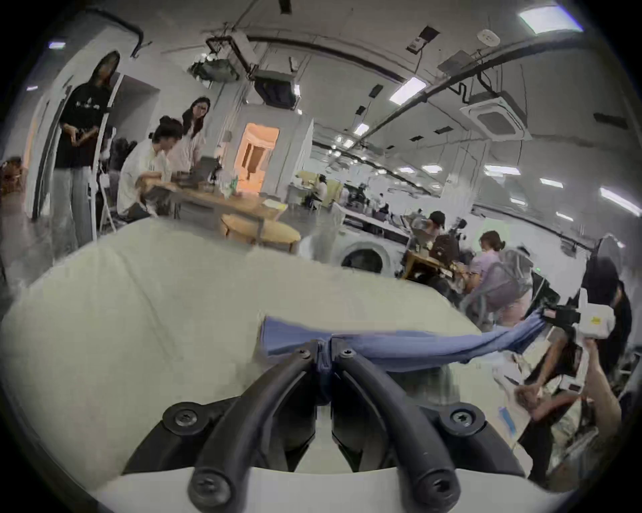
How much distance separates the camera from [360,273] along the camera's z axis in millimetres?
1084

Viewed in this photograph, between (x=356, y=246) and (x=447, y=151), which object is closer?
(x=356, y=246)

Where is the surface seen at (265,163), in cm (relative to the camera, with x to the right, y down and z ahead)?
(-174.0, -293.0, 535.6)

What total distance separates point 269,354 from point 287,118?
638.7 centimetres

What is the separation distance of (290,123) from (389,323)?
6200mm

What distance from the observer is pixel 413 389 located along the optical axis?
39.2 cm

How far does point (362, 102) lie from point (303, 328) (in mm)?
8171

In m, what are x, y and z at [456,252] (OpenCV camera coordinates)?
(1.234, -0.038, 1.458)

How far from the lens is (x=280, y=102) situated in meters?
4.35

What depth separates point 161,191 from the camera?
3.466ft

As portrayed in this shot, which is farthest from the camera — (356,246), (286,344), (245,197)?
(356,246)

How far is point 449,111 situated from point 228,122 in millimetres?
6903

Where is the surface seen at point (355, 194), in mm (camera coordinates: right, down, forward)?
(463, -853, 2475)

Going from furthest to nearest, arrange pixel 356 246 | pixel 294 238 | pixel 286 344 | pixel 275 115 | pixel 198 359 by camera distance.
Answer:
pixel 275 115 > pixel 294 238 > pixel 356 246 > pixel 286 344 > pixel 198 359

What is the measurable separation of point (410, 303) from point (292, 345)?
0.73 m

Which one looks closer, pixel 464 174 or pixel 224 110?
pixel 224 110

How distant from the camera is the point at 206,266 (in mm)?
596

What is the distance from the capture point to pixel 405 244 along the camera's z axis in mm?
1438

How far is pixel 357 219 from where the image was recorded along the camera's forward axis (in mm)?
1327

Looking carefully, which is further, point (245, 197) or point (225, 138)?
point (225, 138)

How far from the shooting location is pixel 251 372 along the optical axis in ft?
1.06

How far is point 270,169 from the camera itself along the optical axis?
17.834ft

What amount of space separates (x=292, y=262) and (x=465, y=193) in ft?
23.11
